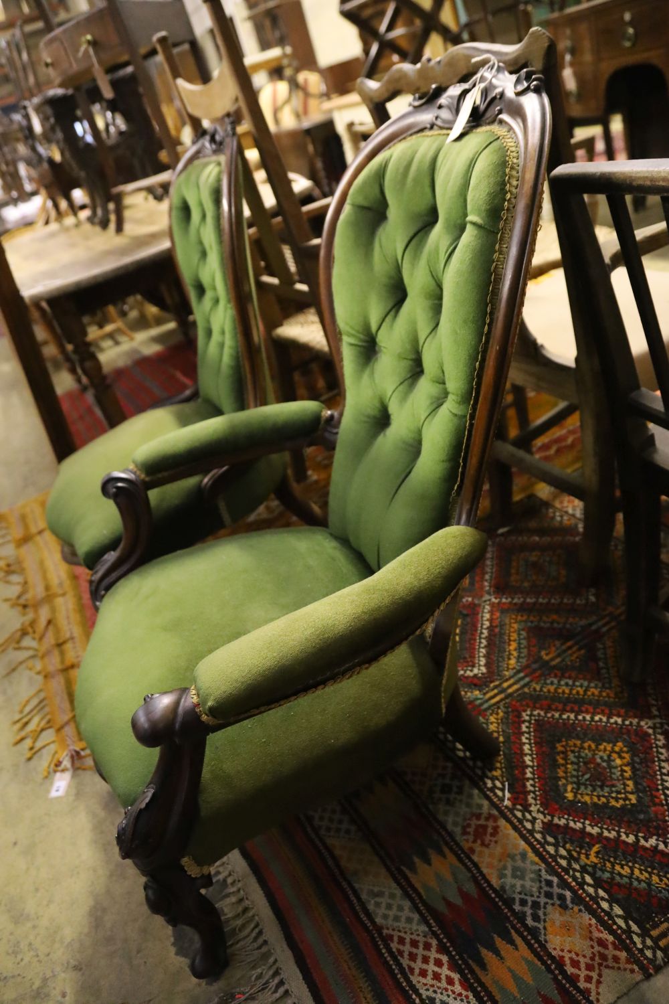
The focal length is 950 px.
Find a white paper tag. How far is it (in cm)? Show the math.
Pixel: (463, 114)
Edge pixels: (449, 142), (478, 84)
Size in pixels = √((478 − 449)² + (142 − 84)²) = 65 px
Real size ≈ 7.7 cm
Distance from the camera = focal length × real size ÷ size in pixels = 950 × 7.7 ÷ 65 = 112.5 cm
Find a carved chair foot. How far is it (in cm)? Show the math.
Pixel: (190, 913)
Edge pixels: (160, 867), (223, 971)
Size in pixels = √((223 − 160)² + (971 − 867)²) = 122 px
Real size ≈ 14.7 cm
Distance from the camera = focal length × real size ÷ size in pixels = 950 × 14.7 ÷ 122 = 114.5 cm
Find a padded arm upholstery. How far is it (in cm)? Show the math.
Pixel: (335, 630)
Edge pixels: (199, 709), (486, 542)
Size in pixels = √((486 − 199)² + (709 − 542)²) = 332 px
Real size ≈ 34.8 cm
Distance from the camera = focal length × real size ÷ size in pixels = 950 × 34.8 ÷ 332 = 99.6 cm
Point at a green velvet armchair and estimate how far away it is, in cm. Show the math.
Pixel: (392, 539)
Edge pixels: (168, 919), (540, 33)
Size in pixels = √((540 − 168)² + (919 − 33)²) = 961 px
Real size ≈ 115.9 cm
Distance from the camera = focal length × real size ÷ size in pixels = 950 × 115.9 ÷ 961 = 114.6 cm
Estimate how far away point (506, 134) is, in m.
1.061
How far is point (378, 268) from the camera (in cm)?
127.2
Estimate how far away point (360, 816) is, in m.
1.416
